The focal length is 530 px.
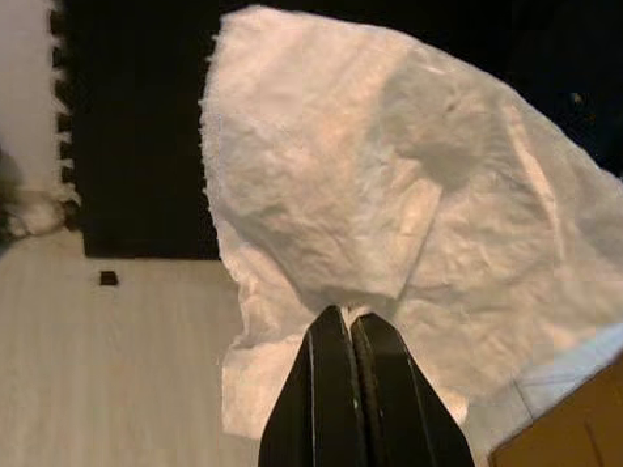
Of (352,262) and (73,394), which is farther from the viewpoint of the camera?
(73,394)

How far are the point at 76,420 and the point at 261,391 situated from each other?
82.1 centimetres

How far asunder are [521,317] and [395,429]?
0.06 metres

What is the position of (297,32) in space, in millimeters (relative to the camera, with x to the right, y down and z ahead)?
(-3, -43, 115)

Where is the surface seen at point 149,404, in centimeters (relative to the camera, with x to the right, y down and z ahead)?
(-26.6, 28.2, 85.5)

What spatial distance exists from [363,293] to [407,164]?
0.096ft

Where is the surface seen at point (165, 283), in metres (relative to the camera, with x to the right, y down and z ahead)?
(-0.285, 0.097, 1.027)

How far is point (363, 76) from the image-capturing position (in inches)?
4.25

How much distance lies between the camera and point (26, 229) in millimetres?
997

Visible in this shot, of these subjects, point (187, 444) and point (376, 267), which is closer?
point (376, 267)

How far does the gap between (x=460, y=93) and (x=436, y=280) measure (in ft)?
0.13

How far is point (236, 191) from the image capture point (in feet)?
0.37

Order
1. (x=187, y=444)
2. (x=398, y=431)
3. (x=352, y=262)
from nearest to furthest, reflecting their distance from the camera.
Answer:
(x=398, y=431) → (x=352, y=262) → (x=187, y=444)

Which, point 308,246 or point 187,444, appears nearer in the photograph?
point 308,246

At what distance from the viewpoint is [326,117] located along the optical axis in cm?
10.9

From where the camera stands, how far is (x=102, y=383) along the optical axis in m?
0.86

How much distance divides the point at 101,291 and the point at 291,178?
0.95 metres

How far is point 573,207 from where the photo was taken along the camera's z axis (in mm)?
118

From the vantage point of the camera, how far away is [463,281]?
0.12 meters

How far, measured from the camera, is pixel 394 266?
0.366 ft

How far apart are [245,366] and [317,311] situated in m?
0.02

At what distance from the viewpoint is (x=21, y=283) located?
0.93 metres

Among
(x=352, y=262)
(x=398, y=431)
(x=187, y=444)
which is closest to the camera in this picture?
(x=398, y=431)
